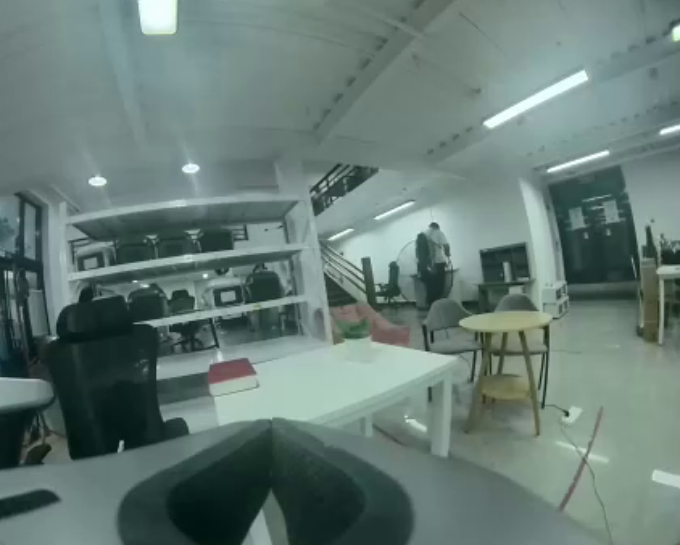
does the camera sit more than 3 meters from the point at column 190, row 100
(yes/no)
no
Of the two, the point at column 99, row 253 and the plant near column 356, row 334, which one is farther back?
My answer is the point at column 99, row 253.
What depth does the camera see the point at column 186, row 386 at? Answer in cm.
It's about 173.5 centimeters away.
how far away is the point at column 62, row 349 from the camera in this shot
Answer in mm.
Approximately 530 millimeters.
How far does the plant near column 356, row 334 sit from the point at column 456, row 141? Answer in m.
3.629 meters
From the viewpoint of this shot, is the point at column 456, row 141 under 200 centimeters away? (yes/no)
no
